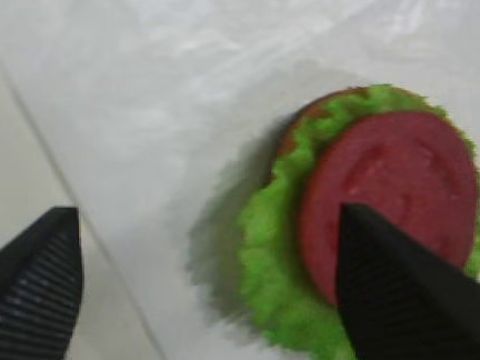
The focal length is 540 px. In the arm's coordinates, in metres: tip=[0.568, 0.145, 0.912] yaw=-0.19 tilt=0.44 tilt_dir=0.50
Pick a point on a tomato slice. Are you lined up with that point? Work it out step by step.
Tomato slice: at (399, 162)
Where the gripper would land: (130, 173)
Error right in the image ≈ 0.094 m
Error up in the image ≈ 0.003 m
Image right, in the arm's axes = (cos(yaw), sin(yaw)) = (cos(-0.19), sin(-0.19)) = (0.982, -0.189)
Image up, in the arm's axes = (-sin(yaw), cos(yaw)) = (0.189, 0.982)
Move = error right · image right + error up · image up = 0.094 · (0.982, -0.189) + 0.003 · (0.189, 0.982) = (0.093, -0.015) m
Goal = tip + move = (0.568, 0.145) + (0.093, -0.015) = (0.661, 0.130) m
Distance to move = √(0.093² + (-0.015)²) = 0.094 m
Lined up (within 0.02 m)? 0.094 ≥ 0.02, so no
